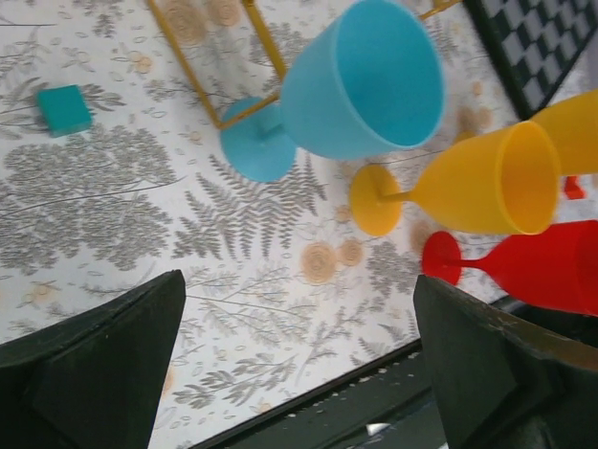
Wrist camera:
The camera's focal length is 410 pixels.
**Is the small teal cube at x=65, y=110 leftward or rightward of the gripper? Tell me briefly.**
Measured against the claw, the small teal cube at x=65, y=110 lies left.

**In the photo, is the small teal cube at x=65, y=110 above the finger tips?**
Yes.

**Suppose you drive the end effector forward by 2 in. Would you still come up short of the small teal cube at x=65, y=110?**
Yes.

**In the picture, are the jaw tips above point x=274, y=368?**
Yes.

